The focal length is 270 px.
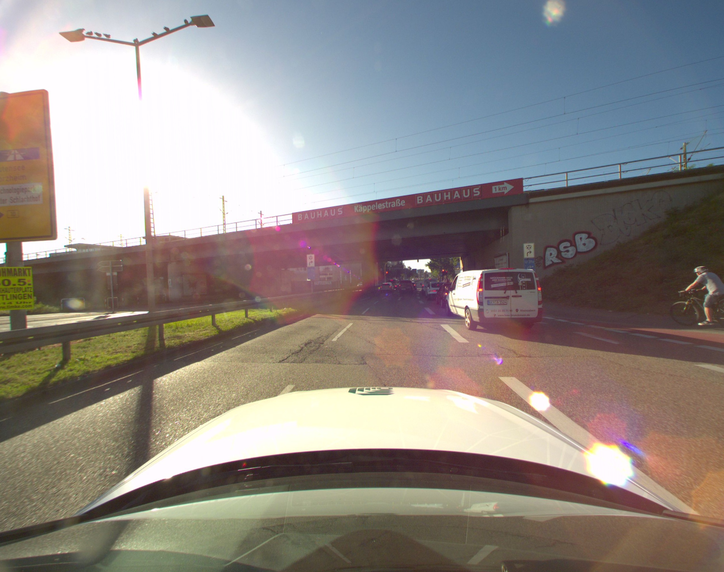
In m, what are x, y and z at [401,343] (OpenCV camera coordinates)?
(0.83, 1.39, 6.46)

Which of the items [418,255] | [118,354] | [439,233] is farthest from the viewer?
[418,255]

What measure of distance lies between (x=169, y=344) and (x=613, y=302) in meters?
15.4

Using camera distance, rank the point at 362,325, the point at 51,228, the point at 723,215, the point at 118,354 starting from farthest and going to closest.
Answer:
the point at 723,215, the point at 362,325, the point at 51,228, the point at 118,354

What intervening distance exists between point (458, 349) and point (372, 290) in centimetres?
3384

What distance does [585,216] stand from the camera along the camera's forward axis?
653 inches

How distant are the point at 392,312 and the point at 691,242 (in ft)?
42.0

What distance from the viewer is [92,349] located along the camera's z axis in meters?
5.62

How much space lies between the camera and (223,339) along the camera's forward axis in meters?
7.15

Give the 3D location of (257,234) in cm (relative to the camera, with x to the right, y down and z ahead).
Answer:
(-1025, -458, 2527)

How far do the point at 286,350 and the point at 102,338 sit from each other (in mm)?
4897

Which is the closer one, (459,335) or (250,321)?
(459,335)

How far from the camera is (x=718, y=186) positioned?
14.0 m

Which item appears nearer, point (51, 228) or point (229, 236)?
point (51, 228)

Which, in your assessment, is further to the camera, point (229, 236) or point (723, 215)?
point (229, 236)

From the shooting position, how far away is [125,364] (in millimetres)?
4773

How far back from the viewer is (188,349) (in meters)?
6.04

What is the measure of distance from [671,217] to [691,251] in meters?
5.06

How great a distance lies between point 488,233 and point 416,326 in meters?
17.4

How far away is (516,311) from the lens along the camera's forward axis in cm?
757

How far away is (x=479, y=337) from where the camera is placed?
696cm

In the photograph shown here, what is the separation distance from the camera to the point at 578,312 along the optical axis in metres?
10.6

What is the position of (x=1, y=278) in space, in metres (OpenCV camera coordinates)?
(-61.53, -1.02, 45.63)
